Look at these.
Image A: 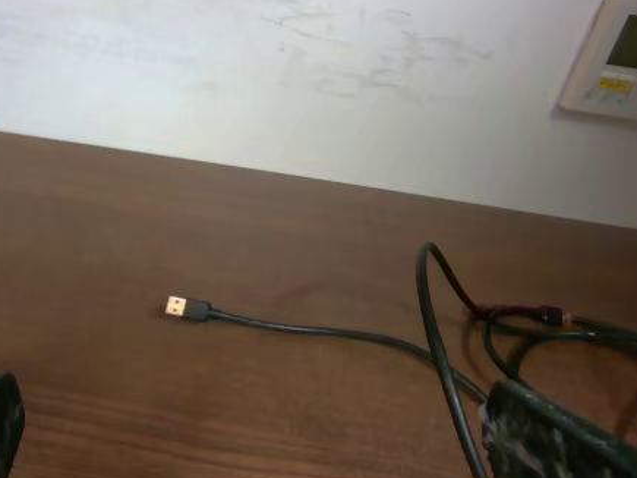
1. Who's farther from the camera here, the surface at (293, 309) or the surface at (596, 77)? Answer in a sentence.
Of the surface at (293, 309) and the surface at (596, 77), the camera is farther from the surface at (596, 77).
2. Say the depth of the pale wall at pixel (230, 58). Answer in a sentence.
The z-distance from the camera to the pale wall at pixel (230, 58) is 54.9 cm.
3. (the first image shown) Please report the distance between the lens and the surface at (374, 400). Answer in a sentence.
From where the picture was taken, the surface at (374, 400) is about 32.5 cm away.
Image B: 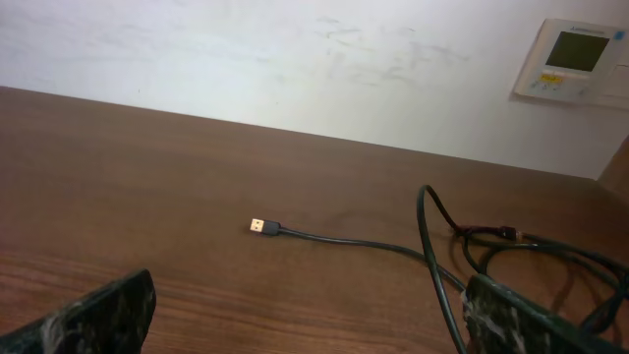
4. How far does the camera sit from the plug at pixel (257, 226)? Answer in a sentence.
From where the picture was taken, the plug at pixel (257, 226) is about 34.3 cm away.
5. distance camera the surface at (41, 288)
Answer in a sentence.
The depth of the surface at (41, 288) is 26.4 cm.
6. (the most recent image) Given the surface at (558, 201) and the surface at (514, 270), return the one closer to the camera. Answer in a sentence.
Looking at the surface at (558, 201) and the surface at (514, 270), what sits nearer the lens is the surface at (514, 270).
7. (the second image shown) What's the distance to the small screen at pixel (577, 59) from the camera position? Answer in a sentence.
The distance between the lens and the small screen at pixel (577, 59) is 52.0 cm.
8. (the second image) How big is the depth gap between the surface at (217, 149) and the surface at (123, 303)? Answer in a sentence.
With the surface at (123, 303) set to zero depth, the surface at (217, 149) sits at 44.1 cm.
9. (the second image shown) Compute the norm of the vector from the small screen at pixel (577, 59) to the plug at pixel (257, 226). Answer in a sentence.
Between the small screen at pixel (577, 59) and the plug at pixel (257, 226), the distance is 58.0 cm.
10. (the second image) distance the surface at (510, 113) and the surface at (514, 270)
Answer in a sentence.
distance from the surface at (510, 113) to the surface at (514, 270) is roughly 33.8 cm
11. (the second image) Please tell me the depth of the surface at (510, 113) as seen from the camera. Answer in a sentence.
The estimated depth of the surface at (510, 113) from the camera is 58.2 cm.
